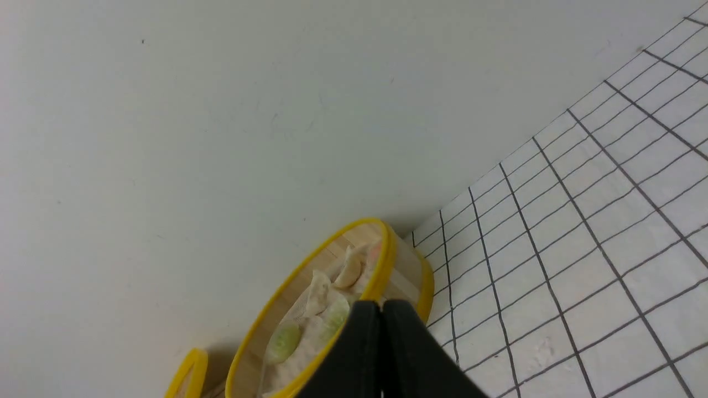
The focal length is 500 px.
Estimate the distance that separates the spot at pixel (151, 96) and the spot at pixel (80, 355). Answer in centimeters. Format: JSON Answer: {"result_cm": 45.5}
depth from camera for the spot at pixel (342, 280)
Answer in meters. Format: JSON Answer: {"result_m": 0.598}
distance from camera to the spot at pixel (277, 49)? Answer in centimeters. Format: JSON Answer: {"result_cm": 54.5}
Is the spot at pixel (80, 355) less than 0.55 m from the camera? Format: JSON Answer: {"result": false}
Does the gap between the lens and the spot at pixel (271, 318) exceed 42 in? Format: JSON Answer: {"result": false}
